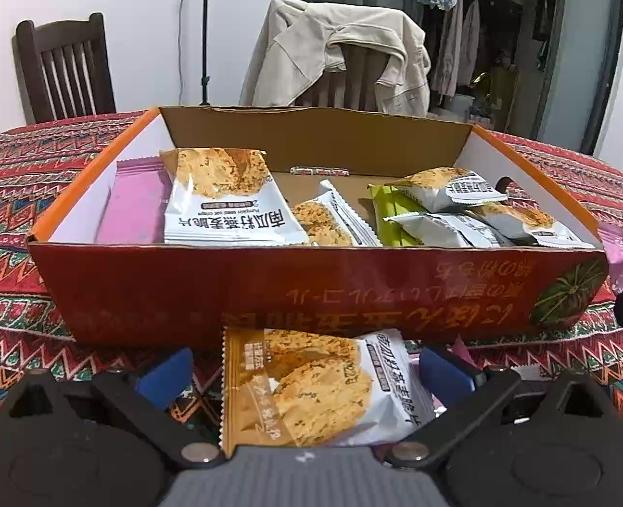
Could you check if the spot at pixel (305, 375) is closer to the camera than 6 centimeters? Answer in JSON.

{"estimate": false}

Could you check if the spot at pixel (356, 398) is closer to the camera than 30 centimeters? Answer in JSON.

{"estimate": true}

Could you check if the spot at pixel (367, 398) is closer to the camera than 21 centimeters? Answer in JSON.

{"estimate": true}

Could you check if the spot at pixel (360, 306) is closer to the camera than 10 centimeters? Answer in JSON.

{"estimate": false}

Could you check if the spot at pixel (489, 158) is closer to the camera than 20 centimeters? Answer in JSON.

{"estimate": false}

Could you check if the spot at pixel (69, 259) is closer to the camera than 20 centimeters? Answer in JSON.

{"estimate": true}

